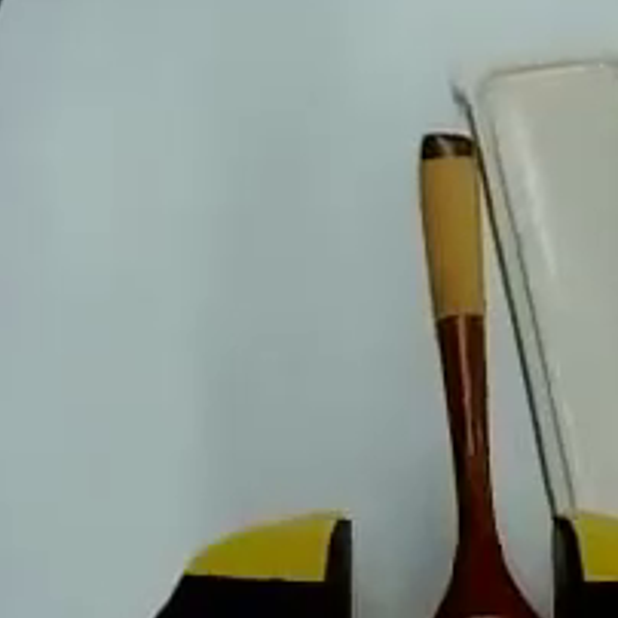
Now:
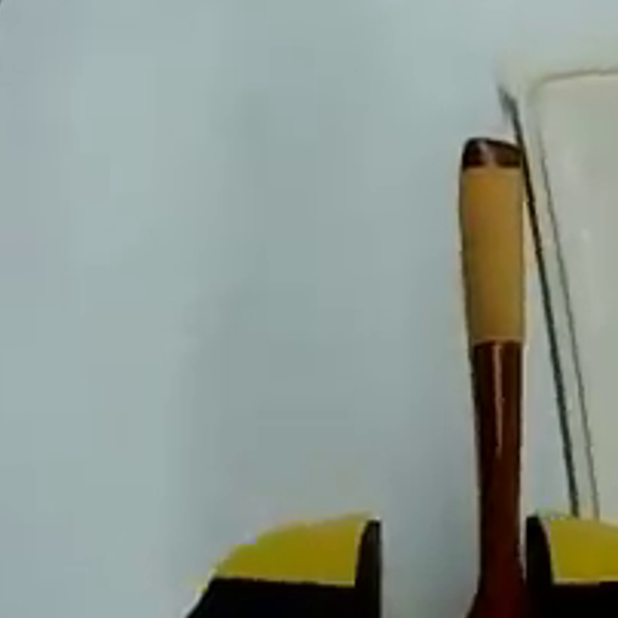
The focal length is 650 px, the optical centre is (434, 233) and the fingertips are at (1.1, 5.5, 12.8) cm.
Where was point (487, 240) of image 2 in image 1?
[448, 225]
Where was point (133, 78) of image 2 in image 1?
[115, 104]
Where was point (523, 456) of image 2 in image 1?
[491, 423]
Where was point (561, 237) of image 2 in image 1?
[517, 223]
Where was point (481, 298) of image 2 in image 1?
[444, 279]
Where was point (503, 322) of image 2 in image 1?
[465, 299]
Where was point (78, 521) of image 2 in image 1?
[77, 528]
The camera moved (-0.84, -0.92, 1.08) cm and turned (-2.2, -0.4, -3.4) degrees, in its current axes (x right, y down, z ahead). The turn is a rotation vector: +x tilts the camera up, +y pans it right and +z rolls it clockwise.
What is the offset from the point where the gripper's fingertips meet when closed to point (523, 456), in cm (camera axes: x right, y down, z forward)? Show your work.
In image 1: (491, 423)
Lens distortion: too large to triangulate
Depth ≈ 14.1 cm
Right of the camera ≈ 2.0 cm
Down from the camera ≈ 5.1 cm
From the fingertips = (right, down, depth) − fingertips = (2.0, 5.1, 14.1) − (1.1, 5.5, 12.8) = (0.9, -0.4, 1.3) cm
Between the fingers? maybe
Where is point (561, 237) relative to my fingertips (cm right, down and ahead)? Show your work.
In image 1: (517, 223)
Lens distortion: small
Corrected for the turn = (517, 223) rotated by (2.2, 0.4, 3.4) degrees = (523, 203)
Shift in x = 523 − 561 = -38 px
Pixels from centre = 523 − 434 = 89 px
Depth = (focal length × move right − pixels from centre × move ahead) / shift = (650 × (-0.84) − 89 × 1.08) / (-38) = (-546 − 96.12) / (-38) = -642.12 / (-38) = 16.9 cm
Right of the camera = (x − centre x) × depth / focal length = (561 − 434) × 16.9 / 650 = 3.3 cm
Down from the camera = (y − centre y) × depth / focal length = (237 − 233) × 16.9 / 650 = 0.1 cm
From the fingertips = (right, down, depth) − fingertips = (3.3, 0.1, 16.9) − (1.1, 5.5, 12.8) = (2.2, -5.4, 4.1) cm
Between the fingers? no
